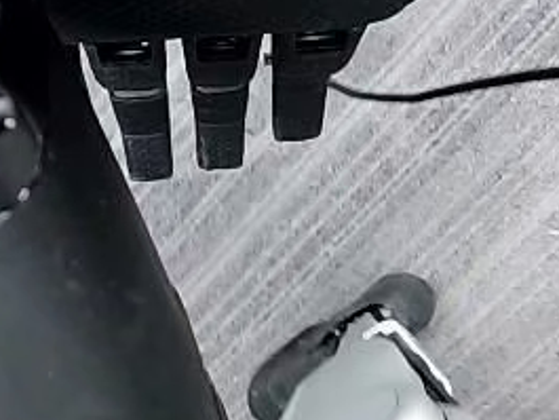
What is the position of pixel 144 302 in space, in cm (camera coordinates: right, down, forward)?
(-1.7, 1.1, 7.7)

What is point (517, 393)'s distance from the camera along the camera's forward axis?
0.62m

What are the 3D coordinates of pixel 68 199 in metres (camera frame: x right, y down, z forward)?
(-0.022, -0.001, 0.065)

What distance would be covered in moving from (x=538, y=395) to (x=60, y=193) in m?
0.63

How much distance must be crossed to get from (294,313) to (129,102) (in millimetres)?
514

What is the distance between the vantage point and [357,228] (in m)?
0.63

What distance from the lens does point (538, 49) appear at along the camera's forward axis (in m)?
0.61

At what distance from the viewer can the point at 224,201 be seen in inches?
25.01

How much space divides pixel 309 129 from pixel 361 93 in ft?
1.57

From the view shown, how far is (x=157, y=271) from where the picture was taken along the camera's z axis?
0.08 meters

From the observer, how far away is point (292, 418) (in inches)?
12.96

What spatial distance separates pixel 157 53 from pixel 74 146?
0.05m

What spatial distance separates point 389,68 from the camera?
620 mm

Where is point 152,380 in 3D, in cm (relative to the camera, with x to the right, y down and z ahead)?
(-1.6, 2.2, 7.9)

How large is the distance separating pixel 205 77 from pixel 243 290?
512 millimetres

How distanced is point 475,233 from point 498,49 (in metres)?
0.16

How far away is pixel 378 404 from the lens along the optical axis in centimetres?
28.3

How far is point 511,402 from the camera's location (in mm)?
617
